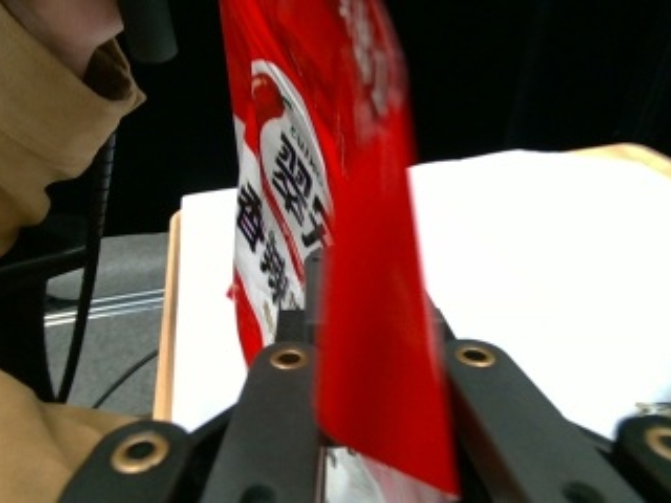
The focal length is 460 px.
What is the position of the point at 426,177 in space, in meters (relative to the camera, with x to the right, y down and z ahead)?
(0.099, -0.082, 0.505)

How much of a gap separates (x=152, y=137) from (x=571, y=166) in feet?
2.977

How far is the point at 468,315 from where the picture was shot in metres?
0.334

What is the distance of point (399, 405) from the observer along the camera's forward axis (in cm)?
6.6

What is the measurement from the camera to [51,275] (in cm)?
38.7

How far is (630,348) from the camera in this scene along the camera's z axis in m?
0.308

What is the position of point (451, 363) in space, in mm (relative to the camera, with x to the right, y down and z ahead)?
(18, 18, 73)

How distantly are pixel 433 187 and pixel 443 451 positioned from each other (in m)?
0.443

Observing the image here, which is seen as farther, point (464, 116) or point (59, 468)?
point (464, 116)

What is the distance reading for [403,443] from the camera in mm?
65

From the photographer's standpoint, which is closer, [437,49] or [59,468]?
[59,468]

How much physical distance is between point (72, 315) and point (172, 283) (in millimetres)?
1100

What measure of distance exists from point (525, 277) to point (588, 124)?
4.046 ft

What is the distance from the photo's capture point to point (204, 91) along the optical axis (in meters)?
1.024

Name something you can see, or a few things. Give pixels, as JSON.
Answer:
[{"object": "packet", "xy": [363, 242]}]

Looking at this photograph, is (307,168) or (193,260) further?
(193,260)

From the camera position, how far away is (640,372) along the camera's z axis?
0.958ft

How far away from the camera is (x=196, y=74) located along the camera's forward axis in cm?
99.7
